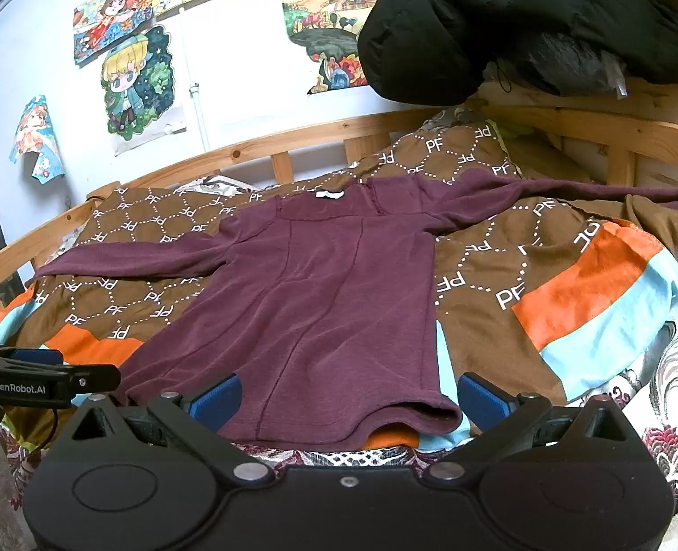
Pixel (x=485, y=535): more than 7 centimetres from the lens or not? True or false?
false

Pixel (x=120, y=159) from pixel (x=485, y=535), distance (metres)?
1.112 metres

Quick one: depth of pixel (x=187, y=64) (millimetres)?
726 millimetres

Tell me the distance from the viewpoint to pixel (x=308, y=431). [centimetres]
21.0 centimetres

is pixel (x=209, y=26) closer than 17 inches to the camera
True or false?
false

